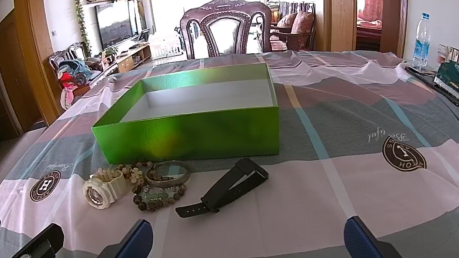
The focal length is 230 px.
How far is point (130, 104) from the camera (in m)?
0.401
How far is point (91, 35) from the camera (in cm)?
289.1
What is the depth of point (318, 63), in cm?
65.3
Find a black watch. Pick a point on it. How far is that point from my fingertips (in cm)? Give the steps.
Where the fingertips would meet: at (251, 217), depth ≈ 12.9 cm
Black watch: at (227, 188), depth ≈ 24.0 cm
Ahead = object depth − fingertip depth = 24.0 − 12.9 = 11.1 cm
Right of the fingertips ≈ -2.4 cm
Down from the fingertips ≈ -0.1 cm
Distance = √(ahead² + right² + down²) = √(11.1² + (-2.4)² + (-0.1)²) = 11.4 cm
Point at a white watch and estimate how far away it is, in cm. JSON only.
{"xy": [103, 190], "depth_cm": 23.8}
